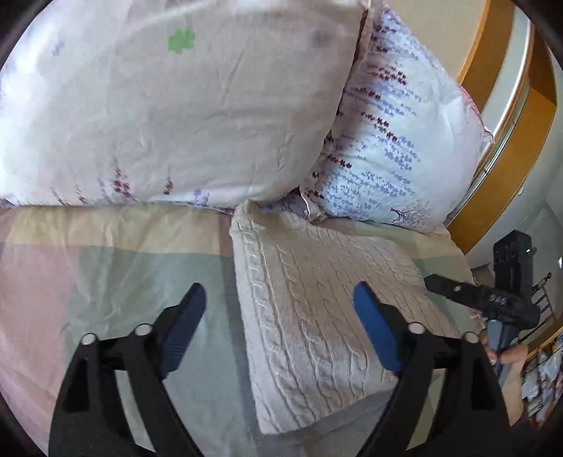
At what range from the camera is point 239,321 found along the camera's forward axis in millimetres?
191

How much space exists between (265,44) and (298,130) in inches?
4.16

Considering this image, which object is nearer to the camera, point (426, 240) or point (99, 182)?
point (99, 182)

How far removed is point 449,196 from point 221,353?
1.598 feet

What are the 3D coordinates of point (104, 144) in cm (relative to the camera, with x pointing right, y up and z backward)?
(-17.2, 8.4, -14.5)

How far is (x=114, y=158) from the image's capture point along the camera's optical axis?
16.1cm

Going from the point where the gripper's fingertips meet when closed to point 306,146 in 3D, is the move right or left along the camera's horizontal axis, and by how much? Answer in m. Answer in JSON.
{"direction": "right", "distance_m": 0.031}

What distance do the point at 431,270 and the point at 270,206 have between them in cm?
34.2

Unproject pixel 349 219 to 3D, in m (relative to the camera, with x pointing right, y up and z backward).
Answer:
(0.124, 0.020, -0.381)

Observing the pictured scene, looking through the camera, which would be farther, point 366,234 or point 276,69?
point 366,234

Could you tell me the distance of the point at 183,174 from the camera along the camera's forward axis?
8.33 inches

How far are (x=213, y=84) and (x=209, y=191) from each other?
0.410ft

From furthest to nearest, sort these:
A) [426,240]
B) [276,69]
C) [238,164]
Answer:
[426,240]
[238,164]
[276,69]

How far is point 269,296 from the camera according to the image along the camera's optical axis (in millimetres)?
170

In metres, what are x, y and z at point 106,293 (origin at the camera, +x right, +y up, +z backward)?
(-0.171, -0.061, -0.154)

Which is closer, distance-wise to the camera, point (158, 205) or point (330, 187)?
point (158, 205)

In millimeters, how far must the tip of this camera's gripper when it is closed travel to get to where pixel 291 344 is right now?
49

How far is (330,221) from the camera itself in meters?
0.358

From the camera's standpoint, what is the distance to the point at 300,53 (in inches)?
6.19

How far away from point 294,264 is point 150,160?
0.596 feet

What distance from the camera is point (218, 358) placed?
0.519 feet

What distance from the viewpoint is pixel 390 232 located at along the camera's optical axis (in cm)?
39.6

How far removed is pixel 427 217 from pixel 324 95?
14.05 inches

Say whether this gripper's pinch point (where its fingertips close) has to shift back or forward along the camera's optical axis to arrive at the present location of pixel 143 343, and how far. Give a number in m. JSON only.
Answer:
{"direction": "back", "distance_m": 0.071}

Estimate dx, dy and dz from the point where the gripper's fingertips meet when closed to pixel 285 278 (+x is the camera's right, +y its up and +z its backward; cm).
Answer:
(0.5, -0.8, -5.9)

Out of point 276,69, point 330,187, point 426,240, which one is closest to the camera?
point 276,69

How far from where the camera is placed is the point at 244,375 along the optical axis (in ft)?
0.507
